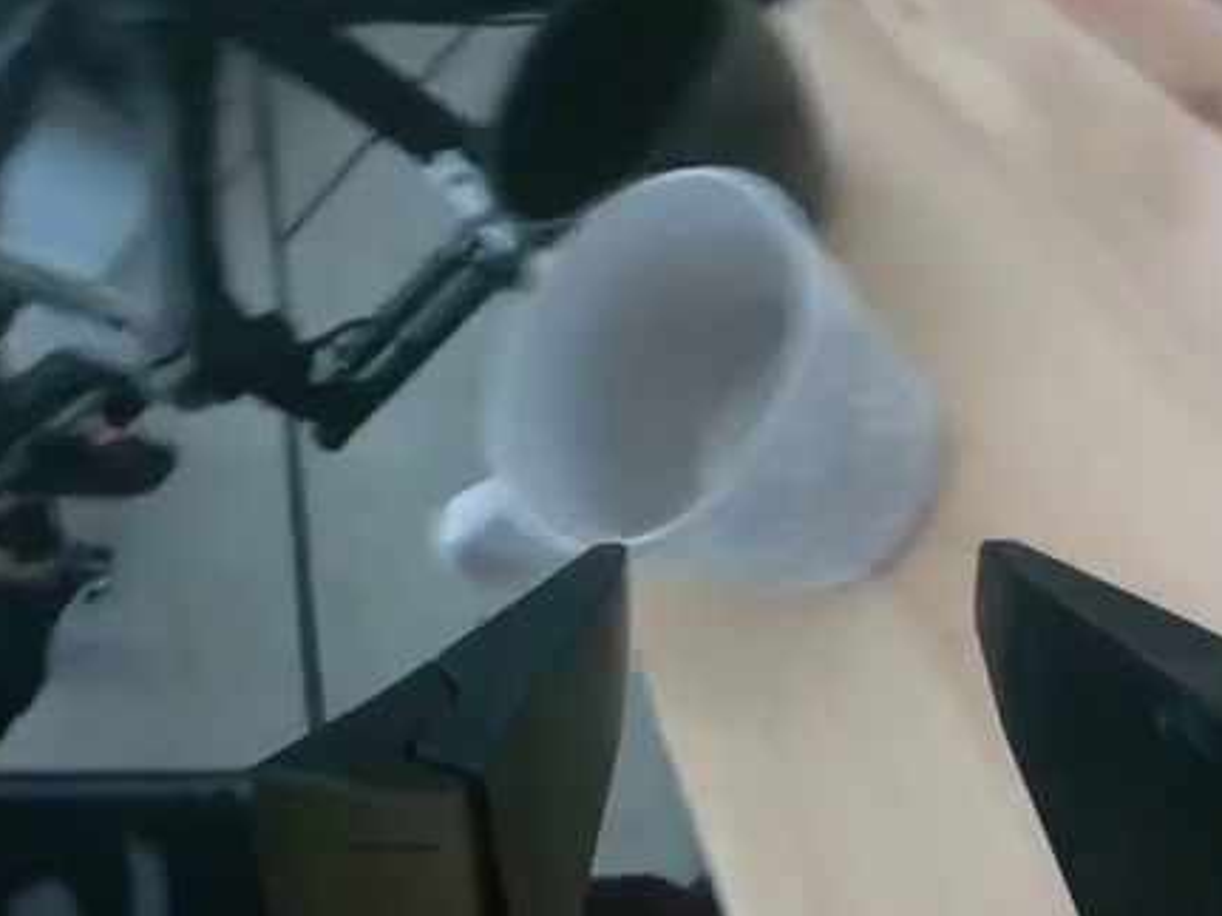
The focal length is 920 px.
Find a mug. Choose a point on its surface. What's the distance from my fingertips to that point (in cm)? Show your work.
Where the fingertips would meet: at (803, 572), depth ≈ 10.9 cm
Mug: at (715, 412), depth ≈ 30.6 cm
Forward = object depth - fingertip depth = 30.6 - 10.9 = 19.7 cm
Right of the fingertips ≈ -1.0 cm
Down from the fingertips ≈ -1.9 cm
Total distance = √(forward² + right² + down²) = √(19.7² + (-1.0)² + (-1.9)²) = 19.8 cm
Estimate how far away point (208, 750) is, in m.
2.311
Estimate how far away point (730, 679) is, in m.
0.287
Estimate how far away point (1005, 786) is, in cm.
22.6
